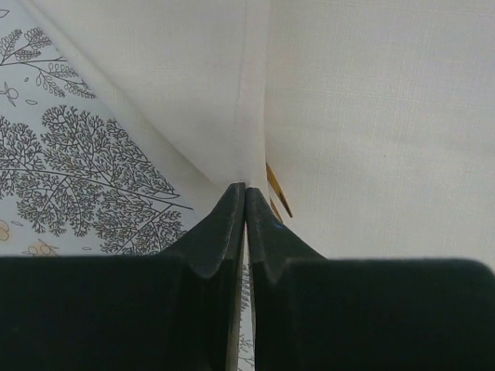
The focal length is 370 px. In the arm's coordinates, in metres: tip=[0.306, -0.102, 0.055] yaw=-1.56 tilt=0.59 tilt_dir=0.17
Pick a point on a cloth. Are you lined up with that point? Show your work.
Cloth: pixel (377, 64)
Where the gripper would land: (252, 169)
Gap right in the picture: about 0.054 m
Gap up in the picture: about 0.050 m
Picture right, in the arm's axes = (cos(yaw), sin(yaw)) = (cos(-1.56), sin(-1.56)) = (0.011, -1.000)
Picture up, in the arm's axes = (-sin(yaw), cos(yaw)) = (1.000, 0.011)
Move = gap right * picture right + gap up * picture up = 0.054 * (0.011, -1.000) + 0.050 * (1.000, 0.011) = (0.051, -0.053) m
Target = tip + move = (0.306, -0.102) + (0.051, -0.053) = (0.357, -0.155) m
Length of the move = sqrt(0.051^2 + (-0.053)^2) = 0.074 m
Lined up (within 0.02 m)? 0.074 >= 0.02, so no
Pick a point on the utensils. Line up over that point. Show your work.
Utensils: pixel (274, 178)
Where the gripper would land: (252, 169)
Gap right in the picture: about 0.010 m
Gap up in the picture: about -0.006 m
Picture right, in the arm's axes = (cos(yaw), sin(yaw)) = (cos(-1.56), sin(-1.56)) = (0.011, -1.000)
Picture up, in the arm's axes = (-sin(yaw), cos(yaw)) = (1.000, 0.011)
Move = gap right * picture right + gap up * picture up = 0.010 * (0.011, -1.000) + (-0.006) * (1.000, 0.011) = (-0.006, -0.010) m
Target = tip + move = (0.306, -0.102) + (-0.006, -0.010) = (0.300, -0.112) m
Length of the move = sqrt((-0.006)^2 + (-0.010)^2) = 0.012 m
Lined up to begin with (within 0.02 m)? 0.012 < 0.02, so yes
